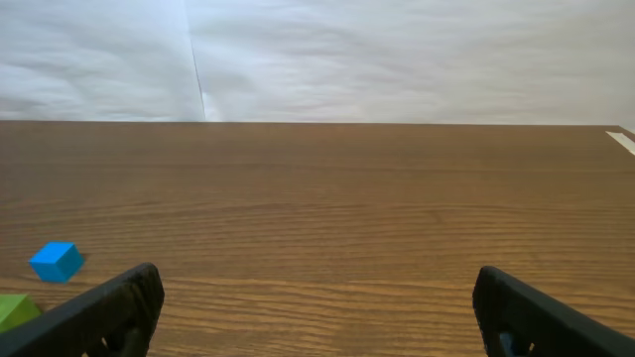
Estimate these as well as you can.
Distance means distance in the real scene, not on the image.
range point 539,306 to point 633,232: 0.437 m.
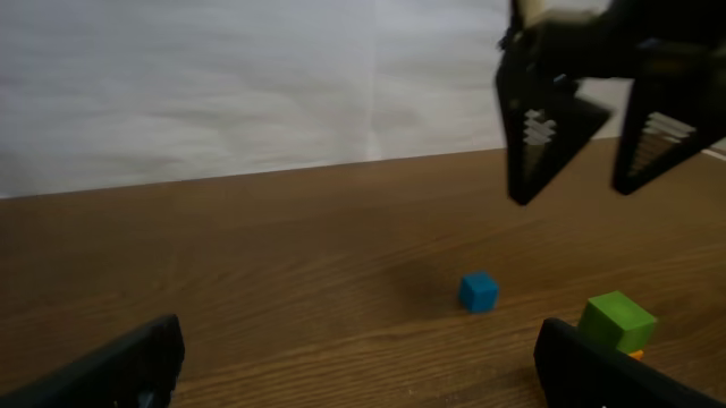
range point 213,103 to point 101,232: 0.239 m.
